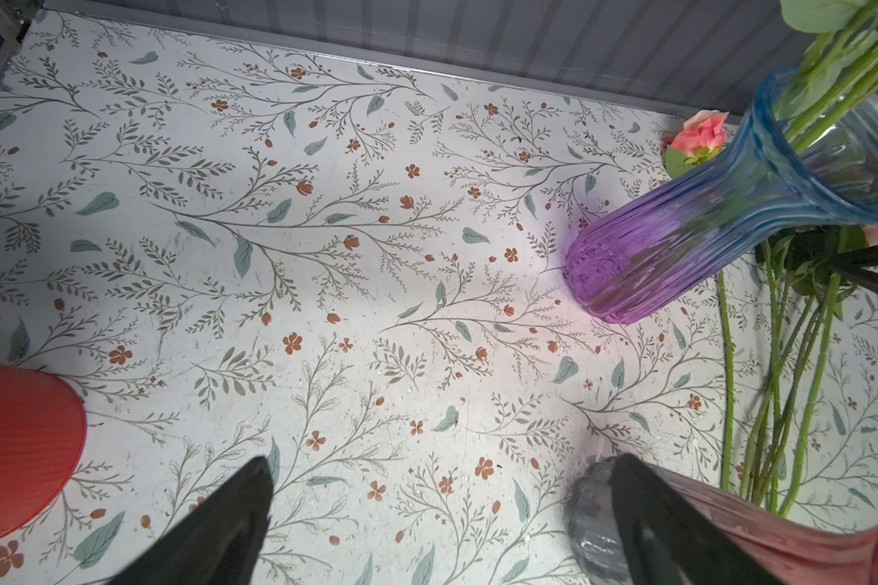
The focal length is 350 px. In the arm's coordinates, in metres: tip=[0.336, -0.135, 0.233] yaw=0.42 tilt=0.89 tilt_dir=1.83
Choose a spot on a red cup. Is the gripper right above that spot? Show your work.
Red cup: pixel (32, 434)
Where the gripper would land: (386, 451)
Offset right in the picture: about -0.220 m
Offset up in the picture: about 0.012 m
Picture right, in the arm's axes = (cos(yaw), sin(yaw)) = (cos(0.42), sin(0.42)) = (0.913, 0.408)
Picture up, in the arm's axes = (-sin(yaw), cos(yaw)) = (-0.408, 0.913)
Move = offset right * picture right + offset up * picture up = -0.220 * (0.913, 0.408) + 0.012 * (-0.408, 0.913) = (-0.206, -0.079) m
Target = tip + move = (0.336, -0.135) + (-0.206, -0.079) = (0.130, -0.214) m
Distance to move = sqrt((-0.206)^2 + (-0.079)^2) = 0.221 m
Lined up (within 0.02 m)? 0.221 >= 0.02, so no
